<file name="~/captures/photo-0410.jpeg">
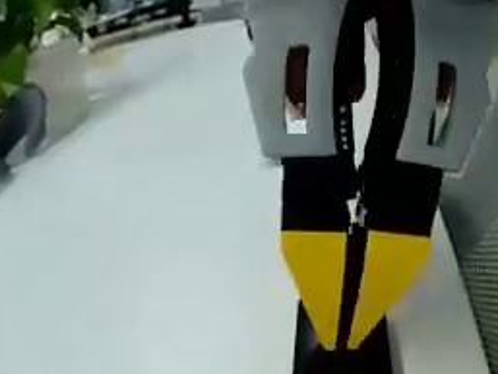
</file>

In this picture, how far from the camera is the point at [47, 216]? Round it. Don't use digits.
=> thirty-two centimetres
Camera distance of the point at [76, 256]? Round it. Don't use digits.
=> twenty-six centimetres
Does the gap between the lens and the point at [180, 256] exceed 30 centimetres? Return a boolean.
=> false
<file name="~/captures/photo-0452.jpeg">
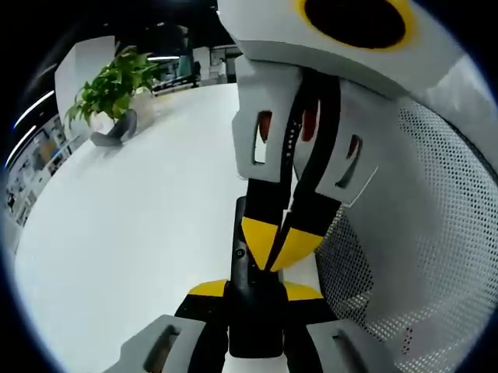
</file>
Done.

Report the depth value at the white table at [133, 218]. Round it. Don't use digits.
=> seventeen centimetres
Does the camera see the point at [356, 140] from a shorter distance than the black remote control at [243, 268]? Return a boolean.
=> true
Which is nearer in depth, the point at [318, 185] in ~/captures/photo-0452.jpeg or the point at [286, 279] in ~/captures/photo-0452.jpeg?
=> the point at [318, 185] in ~/captures/photo-0452.jpeg
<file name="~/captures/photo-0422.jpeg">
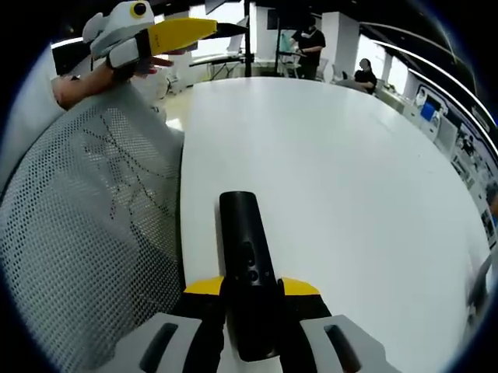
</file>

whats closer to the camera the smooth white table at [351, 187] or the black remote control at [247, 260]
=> the black remote control
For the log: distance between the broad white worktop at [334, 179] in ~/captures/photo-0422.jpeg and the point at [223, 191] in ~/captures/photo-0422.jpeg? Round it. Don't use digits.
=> fourteen centimetres
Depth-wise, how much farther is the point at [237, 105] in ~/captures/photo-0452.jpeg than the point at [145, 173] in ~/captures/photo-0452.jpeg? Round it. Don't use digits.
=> twenty-seven centimetres
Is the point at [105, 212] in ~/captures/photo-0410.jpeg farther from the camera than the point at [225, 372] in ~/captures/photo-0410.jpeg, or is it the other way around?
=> the point at [105, 212] in ~/captures/photo-0410.jpeg
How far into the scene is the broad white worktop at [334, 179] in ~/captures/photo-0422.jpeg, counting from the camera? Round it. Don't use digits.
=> nineteen centimetres
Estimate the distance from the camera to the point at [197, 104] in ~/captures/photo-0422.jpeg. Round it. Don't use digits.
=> thirty-seven centimetres
